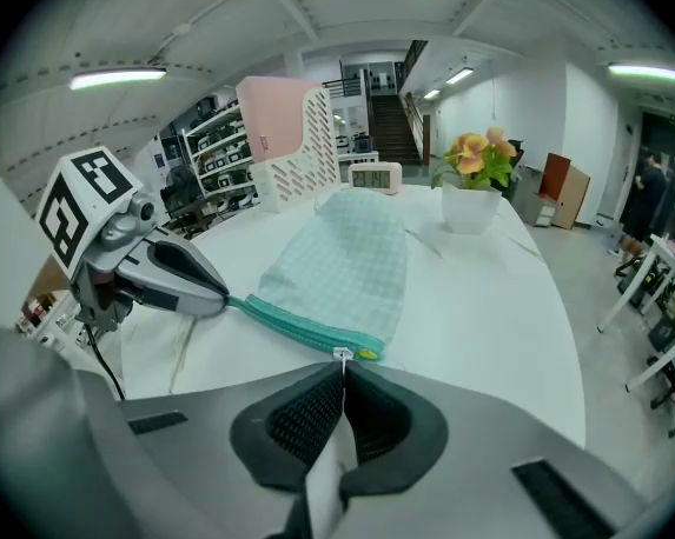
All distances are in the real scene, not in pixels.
| range the spot at (316, 137) to the spot at (503, 279) | 519 millimetres |
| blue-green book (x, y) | not in frame |
